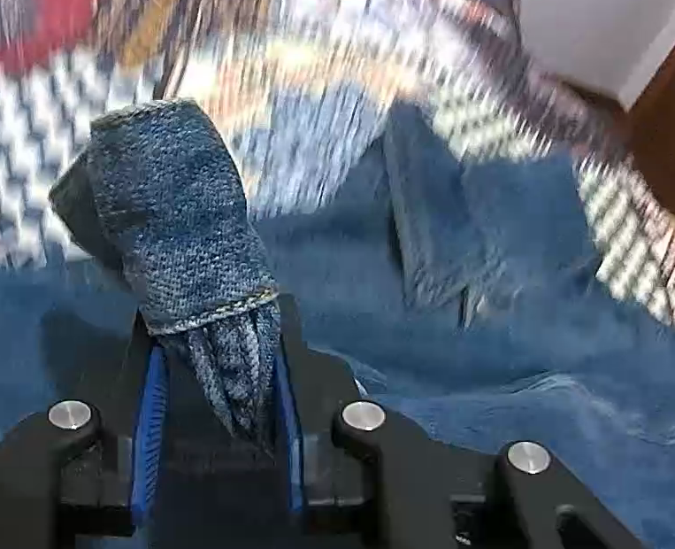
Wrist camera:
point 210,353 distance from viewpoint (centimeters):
10
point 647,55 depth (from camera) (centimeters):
198
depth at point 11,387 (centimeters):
21
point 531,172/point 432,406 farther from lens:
point 531,172
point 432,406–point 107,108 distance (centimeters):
24
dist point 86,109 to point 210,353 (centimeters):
24
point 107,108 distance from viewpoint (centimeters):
28
